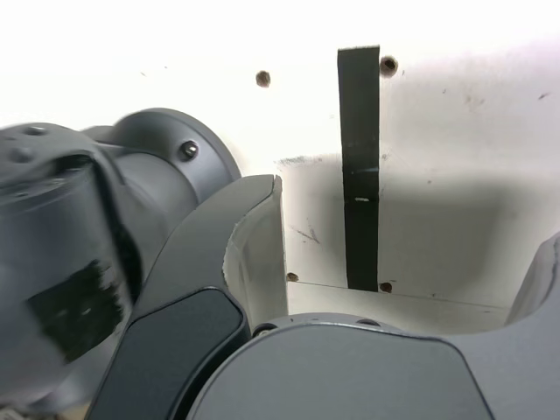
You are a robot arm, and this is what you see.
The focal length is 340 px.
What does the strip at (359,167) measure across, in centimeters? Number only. 2.0
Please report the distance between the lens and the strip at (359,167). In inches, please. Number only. 7.5
